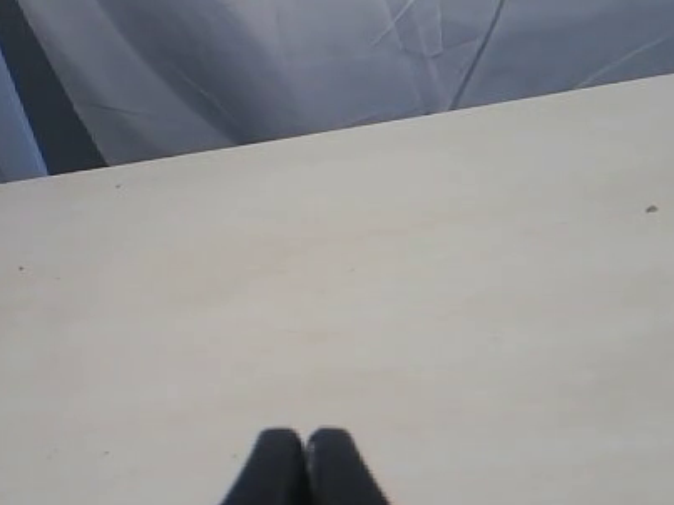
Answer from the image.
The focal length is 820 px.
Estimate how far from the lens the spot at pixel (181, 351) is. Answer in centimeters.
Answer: 44.0
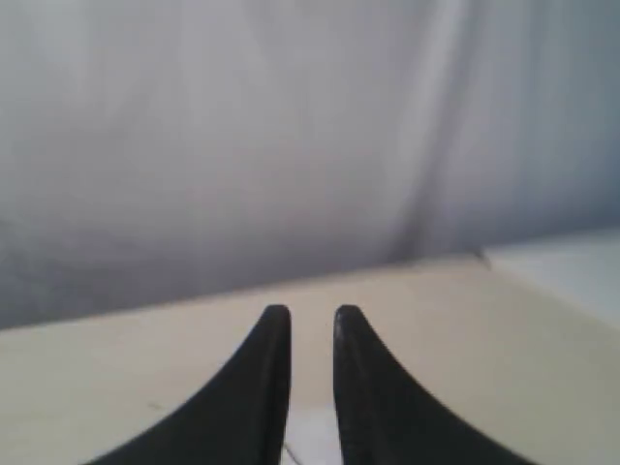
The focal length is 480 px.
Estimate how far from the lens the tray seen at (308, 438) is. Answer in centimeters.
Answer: 49.3
